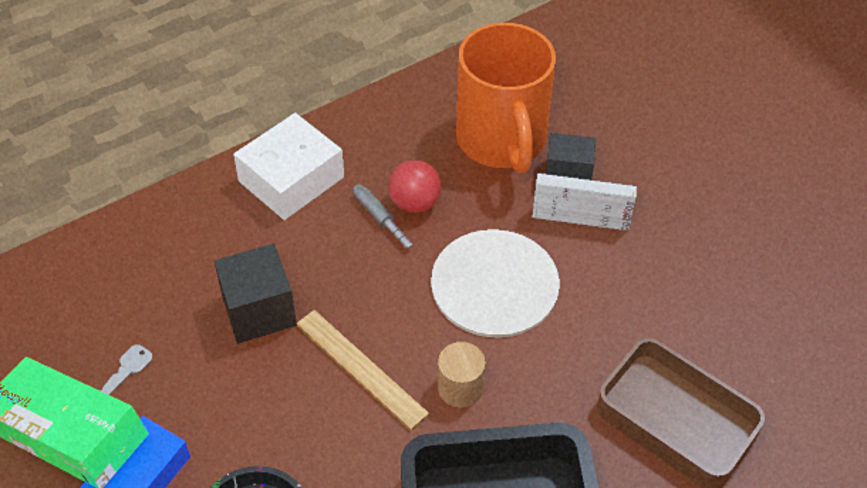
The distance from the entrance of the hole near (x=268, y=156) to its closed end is 0.3 cm.
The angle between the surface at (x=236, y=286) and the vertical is 90°.
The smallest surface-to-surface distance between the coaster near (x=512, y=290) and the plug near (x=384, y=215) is 2.1 cm.
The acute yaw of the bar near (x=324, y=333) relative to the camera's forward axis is 45°.
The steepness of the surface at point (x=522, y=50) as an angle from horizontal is 90°.
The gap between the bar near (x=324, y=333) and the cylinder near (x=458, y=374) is 1.5 cm.
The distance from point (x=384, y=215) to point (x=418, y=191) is 3.3 cm.
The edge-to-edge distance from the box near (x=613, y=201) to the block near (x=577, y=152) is 2.3 cm.
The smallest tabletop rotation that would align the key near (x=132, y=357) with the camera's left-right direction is 55°.
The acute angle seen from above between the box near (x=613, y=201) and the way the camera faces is 81°.
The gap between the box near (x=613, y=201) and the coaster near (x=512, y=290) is 2.2 cm.
